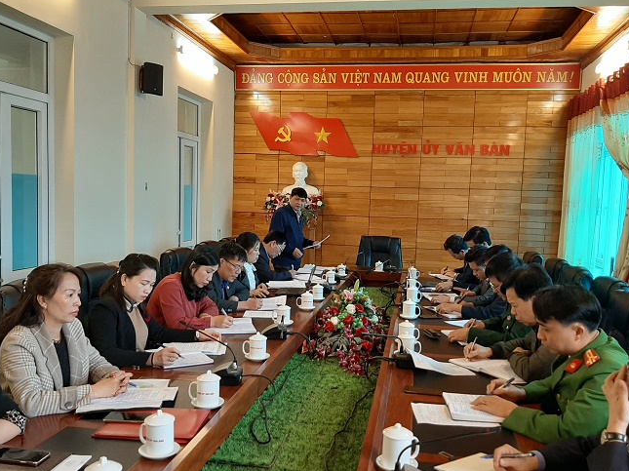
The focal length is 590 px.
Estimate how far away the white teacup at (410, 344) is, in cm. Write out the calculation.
Endpoints: (398, 343), (420, 343)
Real size ≈ 11.0 cm
Size in pixels = 420 − 398 = 22 px
Depth = focal length × real size / size in pixels = 590 × 11.0 / 22 = 295.0 cm
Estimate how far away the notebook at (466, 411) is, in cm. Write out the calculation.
Endpoints: (449, 414), (504, 418)
Real size ≈ 21.5 cm
Size in pixels = √((504 − 449)² + (418 − 414)²) = 55 px
Depth = focal length × real size / size in pixels = 590 × 21.5 / 55 = 230.6 cm
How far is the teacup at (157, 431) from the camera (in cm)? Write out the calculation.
Endpoints: (158, 409), (158, 458)
Real size ≈ 15.7 cm
Size in pixels = 458 − 409 = 49 px
Depth = focal length × real size / size in pixels = 590 × 15.7 / 49 = 189.0 cm
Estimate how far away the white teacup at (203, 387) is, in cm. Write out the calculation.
Endpoints: (209, 370), (209, 409)
Real size ≈ 14.2 cm
Size in pixels = 409 − 370 = 39 px
Depth = focal length × real size / size in pixels = 590 × 14.2 / 39 = 214.8 cm
